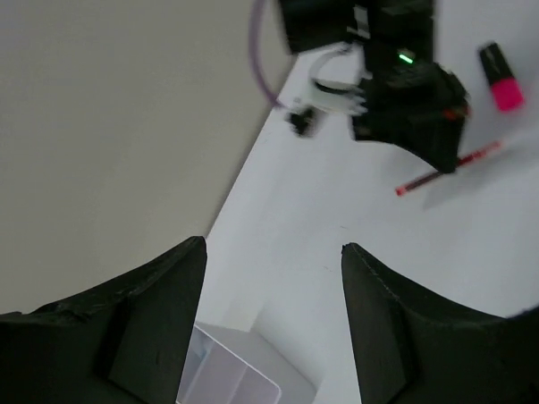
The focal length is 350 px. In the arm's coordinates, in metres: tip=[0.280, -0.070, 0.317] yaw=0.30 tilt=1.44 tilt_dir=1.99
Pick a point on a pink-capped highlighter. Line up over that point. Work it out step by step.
Pink-capped highlighter: pixel (505, 88)
Where the gripper would land: (487, 339)
Offset right in the image ≈ 0.093 m
Offset up in the image ≈ 0.265 m
Image right, in the arm's axes = (cos(yaw), sin(yaw)) = (cos(0.30), sin(0.30)) = (0.955, 0.296)
Image up, in the arm's axes = (-sin(yaw), cos(yaw)) = (-0.296, 0.955)
Move = offset right × image right + offset up × image up = 0.093 × (0.955, 0.296) + 0.265 × (-0.296, 0.955) = (0.010, 0.281) m
Goal = tip + move = (0.280, -0.070) + (0.010, 0.281) = (0.290, 0.211) m
Length of the move = √(0.010² + 0.281²) = 0.281 m
Lined up before the move (within 0.02 m)? 0.281 ≥ 0.02, so no
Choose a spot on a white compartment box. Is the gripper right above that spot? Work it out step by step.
White compartment box: pixel (237, 379)
Where the gripper would land: (487, 339)
Offset right in the image ≈ -0.314 m
Offset up in the image ≈ -0.028 m
Image right, in the arm's axes = (cos(yaw), sin(yaw)) = (cos(0.30), sin(0.30)) = (0.955, 0.296)
Image up, in the arm's axes = (-sin(yaw), cos(yaw)) = (-0.296, 0.955)
Move = offset right × image right + offset up × image up = -0.314 × (0.955, 0.296) + (-0.028) × (-0.296, 0.955) = (-0.292, -0.120) m
Goal = tip + move = (0.280, -0.070) + (-0.292, -0.120) = (-0.012, -0.190) m
Length of the move = √((-0.292)² + (-0.120)²) = 0.316 m
Lined up (within 0.02 m)? 0.316 ≥ 0.02, so no
